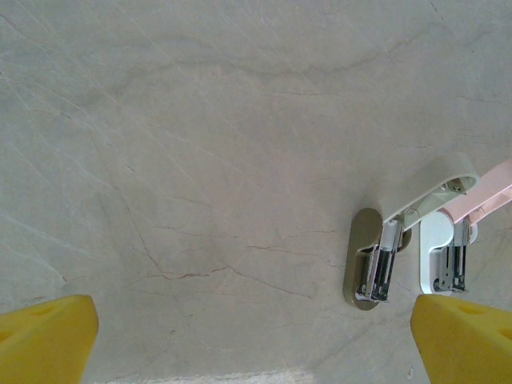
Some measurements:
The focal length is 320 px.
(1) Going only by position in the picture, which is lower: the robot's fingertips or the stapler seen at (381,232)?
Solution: The robot's fingertips
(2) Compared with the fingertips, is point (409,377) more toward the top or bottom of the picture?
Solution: Bottom
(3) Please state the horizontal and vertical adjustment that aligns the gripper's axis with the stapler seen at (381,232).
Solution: Right: 3.1 inches, then down: 1.3 inches
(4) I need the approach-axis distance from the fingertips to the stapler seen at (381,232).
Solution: 3.7 inches
